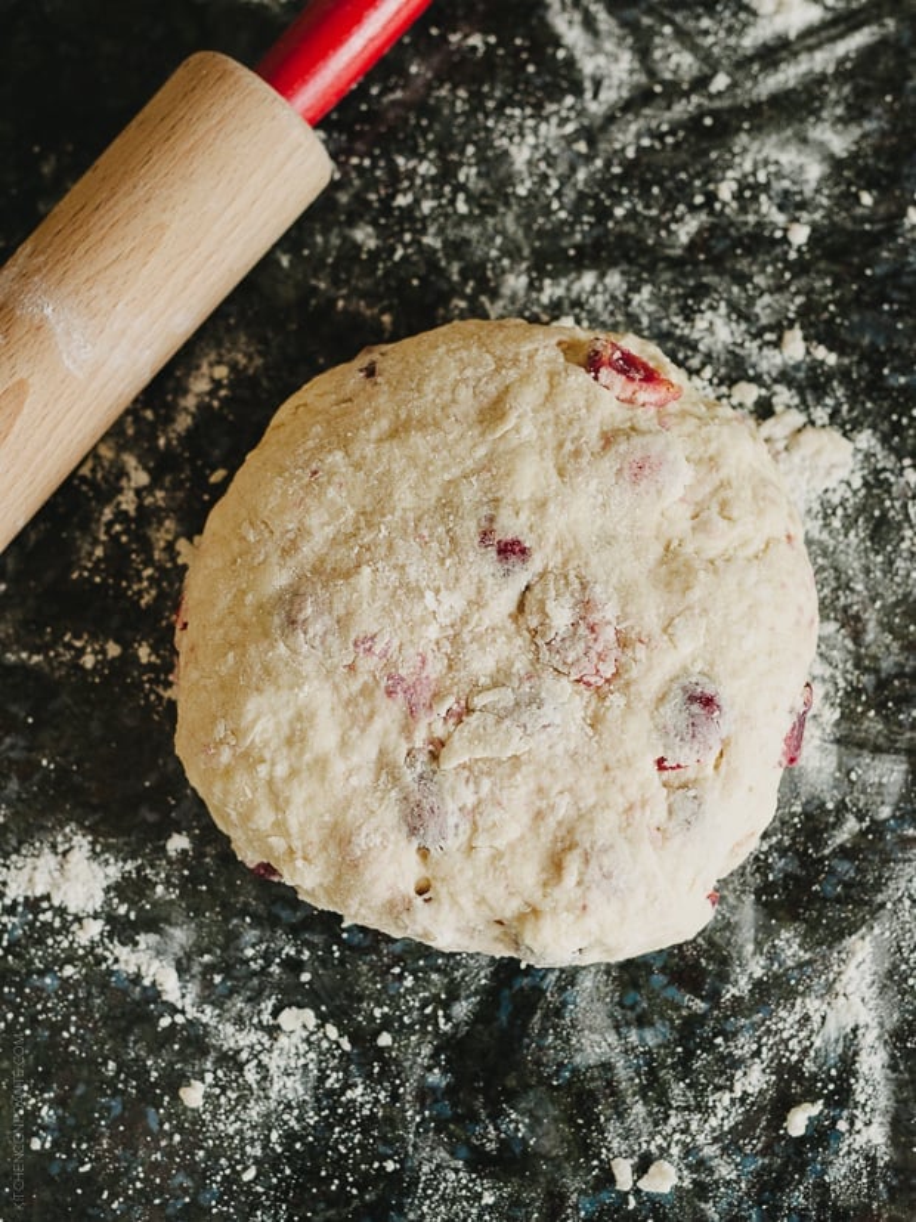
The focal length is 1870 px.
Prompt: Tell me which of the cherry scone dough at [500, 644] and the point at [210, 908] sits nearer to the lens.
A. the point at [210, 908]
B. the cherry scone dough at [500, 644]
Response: B

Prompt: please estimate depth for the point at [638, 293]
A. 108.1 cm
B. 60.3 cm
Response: B

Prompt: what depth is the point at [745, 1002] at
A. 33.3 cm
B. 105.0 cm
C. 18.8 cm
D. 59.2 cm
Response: D

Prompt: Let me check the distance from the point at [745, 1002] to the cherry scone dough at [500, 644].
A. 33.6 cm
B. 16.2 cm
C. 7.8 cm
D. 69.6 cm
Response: B

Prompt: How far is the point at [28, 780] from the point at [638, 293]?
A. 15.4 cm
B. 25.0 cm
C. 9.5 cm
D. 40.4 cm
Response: B

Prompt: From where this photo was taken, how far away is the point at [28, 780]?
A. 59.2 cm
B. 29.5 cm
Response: A

